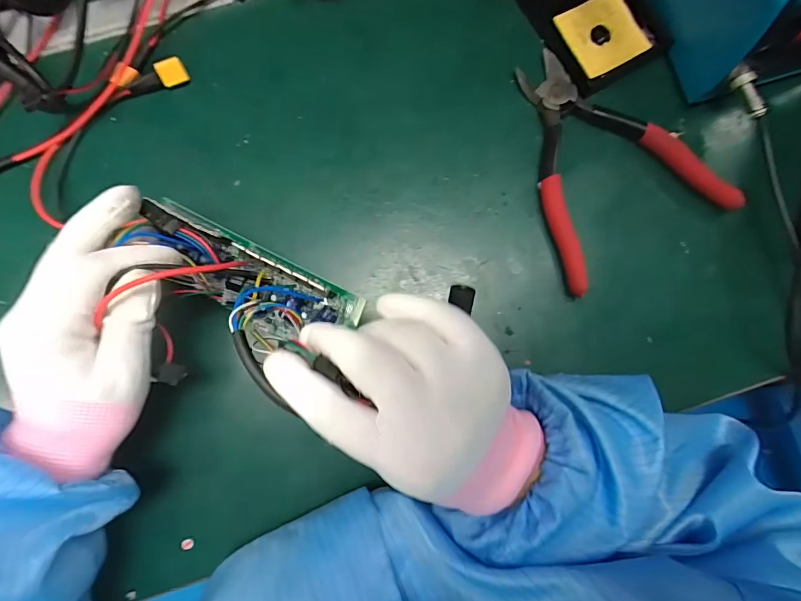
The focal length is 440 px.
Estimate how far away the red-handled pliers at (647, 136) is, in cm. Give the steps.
Edge pixels: (515, 70), (743, 206)
Real span across the view ≈ 19.2 cm
Span in the image = sqrt((743 - 515)^2 + (206 - 70)^2) = 265 px
Distance = focal length * real span / span in the image = 440 * 19.2 / 265 = 31.9 cm
